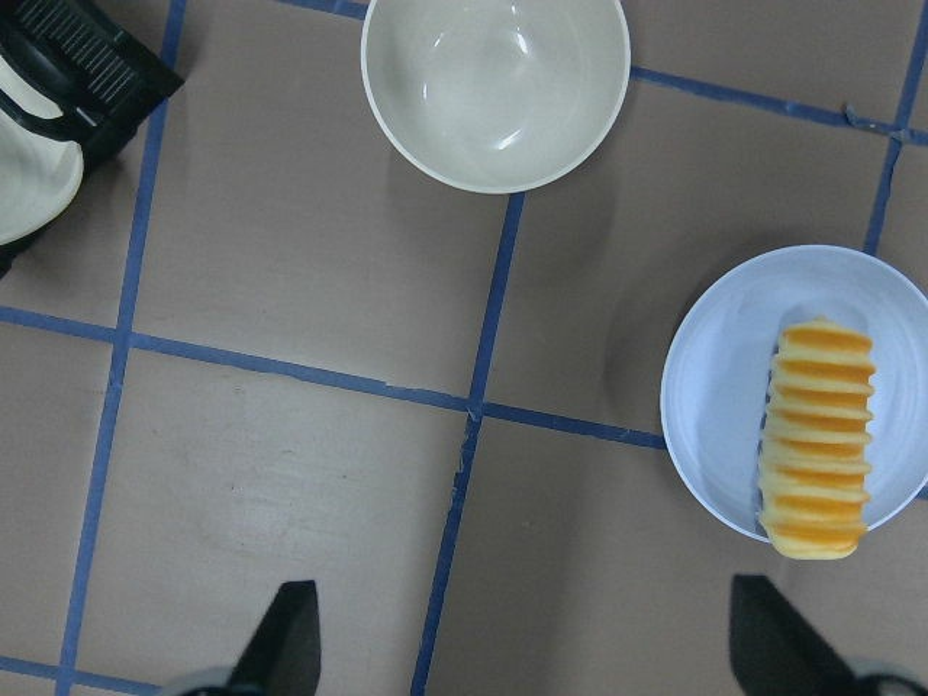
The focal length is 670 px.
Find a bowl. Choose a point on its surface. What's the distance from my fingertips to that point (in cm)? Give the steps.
Where the fingertips would meet: at (520, 591), depth: about 16.0 cm
Bowl: at (495, 93), depth: about 43.3 cm
Forward = object depth - fingertip depth = 43.3 - 16.0 = 27.3 cm
Right of the fingertips: about 0.5 cm
Down from the fingertips: about -22.3 cm
Total distance = sqrt(forward^2 + right^2 + down^2) = sqrt(27.3^2 + 0.5^2 + (-22.3)^2) = 35.3 cm
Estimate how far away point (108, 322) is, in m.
0.445
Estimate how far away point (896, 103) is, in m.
0.452
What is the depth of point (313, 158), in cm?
44.1
